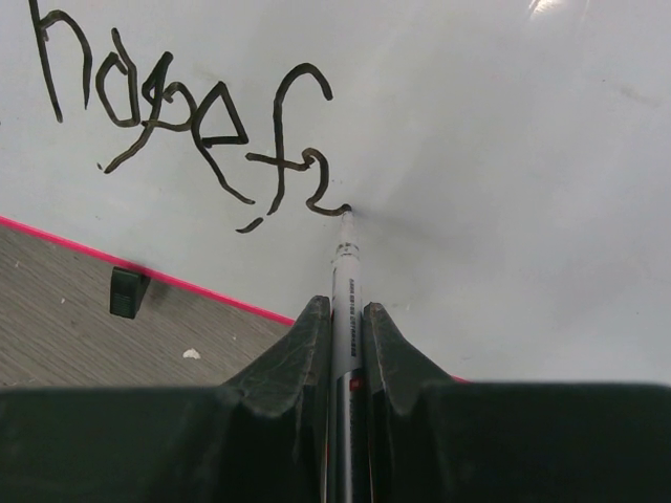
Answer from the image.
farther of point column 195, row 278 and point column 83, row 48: point column 195, row 278
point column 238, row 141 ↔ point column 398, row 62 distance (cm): 7.0
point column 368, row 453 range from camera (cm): 9.3
